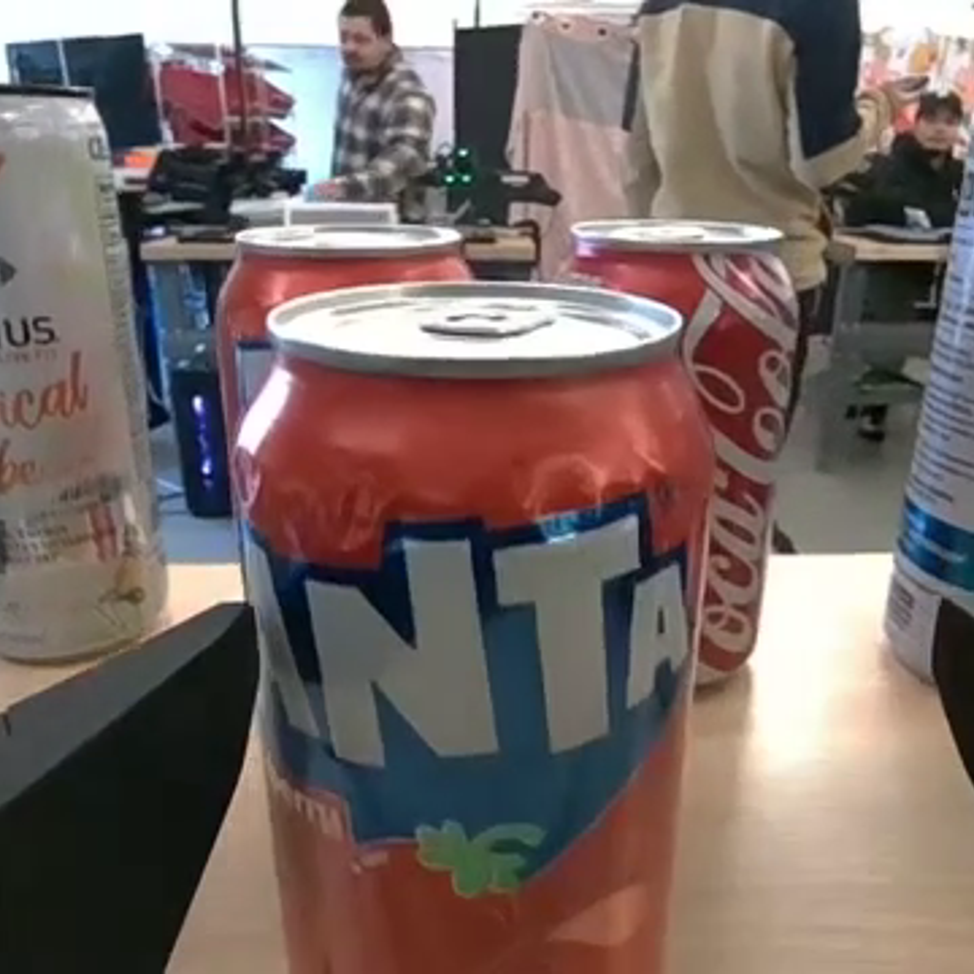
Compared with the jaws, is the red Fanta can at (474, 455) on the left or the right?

left

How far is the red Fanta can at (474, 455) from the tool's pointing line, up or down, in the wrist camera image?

28 mm up

